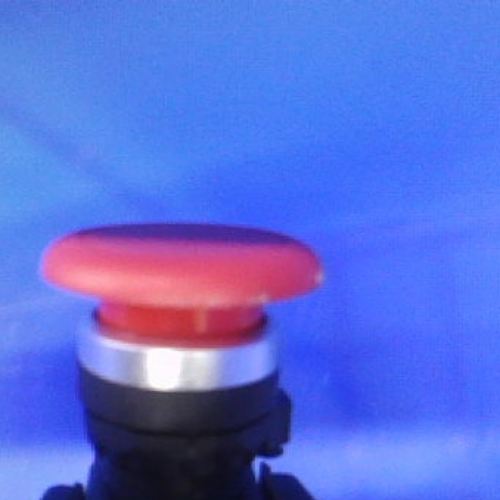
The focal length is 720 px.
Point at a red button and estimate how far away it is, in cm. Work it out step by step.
Location: (195, 283)
Edges: (53, 284), (319, 284)
Apparent span = 319 - 53 = 266 px
Physical span: about 3.4 cm
Depth = focal length * physical span / apparent span = 720 * 3.4 / 266 = 9.2 cm
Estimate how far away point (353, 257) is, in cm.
16.3
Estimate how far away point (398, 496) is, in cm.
15.2
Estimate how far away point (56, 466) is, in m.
0.193
